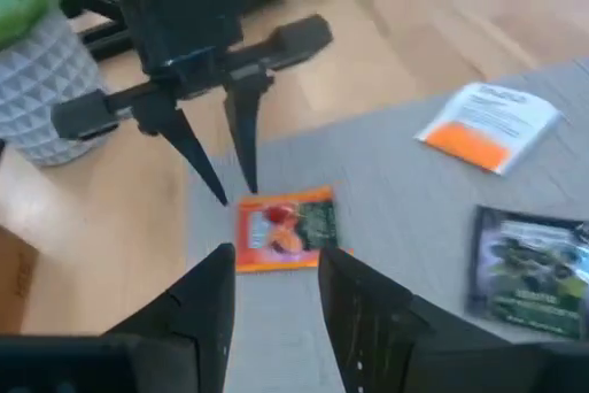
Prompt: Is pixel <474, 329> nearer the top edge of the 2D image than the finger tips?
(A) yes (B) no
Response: B

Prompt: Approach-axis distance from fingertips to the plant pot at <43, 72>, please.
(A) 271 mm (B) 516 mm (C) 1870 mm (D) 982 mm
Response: A

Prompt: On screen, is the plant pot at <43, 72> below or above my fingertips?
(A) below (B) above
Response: B

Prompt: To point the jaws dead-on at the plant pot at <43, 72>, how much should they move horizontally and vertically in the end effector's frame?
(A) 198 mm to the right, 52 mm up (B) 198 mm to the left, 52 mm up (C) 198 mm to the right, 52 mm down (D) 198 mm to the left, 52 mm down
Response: B

